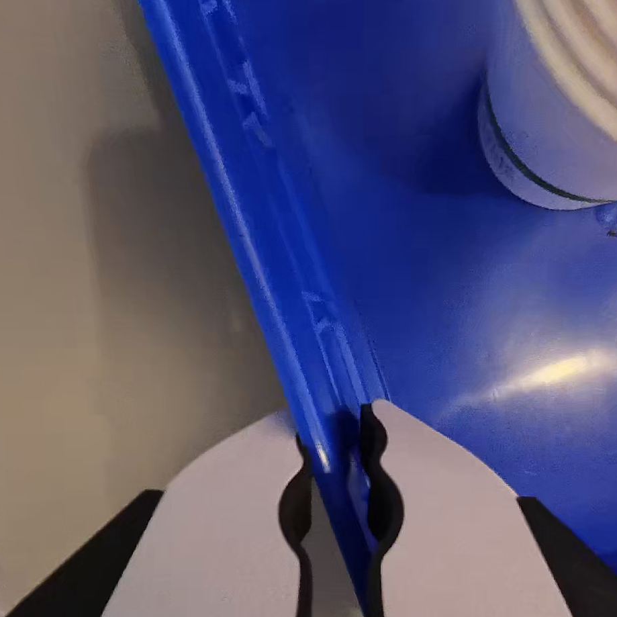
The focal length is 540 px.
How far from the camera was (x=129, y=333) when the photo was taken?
0.22 m

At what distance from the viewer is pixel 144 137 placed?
215mm

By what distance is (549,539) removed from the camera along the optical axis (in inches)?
3.05

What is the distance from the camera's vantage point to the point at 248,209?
0.12 meters

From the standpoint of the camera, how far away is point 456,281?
19.6 cm

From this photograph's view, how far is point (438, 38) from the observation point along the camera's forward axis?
200 mm

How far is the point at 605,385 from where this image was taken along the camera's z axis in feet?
0.62

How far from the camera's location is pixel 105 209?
218 millimetres
